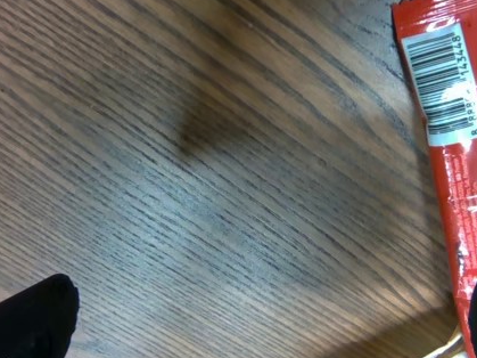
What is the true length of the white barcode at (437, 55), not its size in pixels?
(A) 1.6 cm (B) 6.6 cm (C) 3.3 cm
(C) 3.3 cm

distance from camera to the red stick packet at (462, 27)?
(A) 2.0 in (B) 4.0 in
(B) 4.0 in

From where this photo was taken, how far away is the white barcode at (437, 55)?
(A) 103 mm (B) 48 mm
(A) 103 mm

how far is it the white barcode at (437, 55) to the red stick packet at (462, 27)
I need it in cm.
0.9 cm.

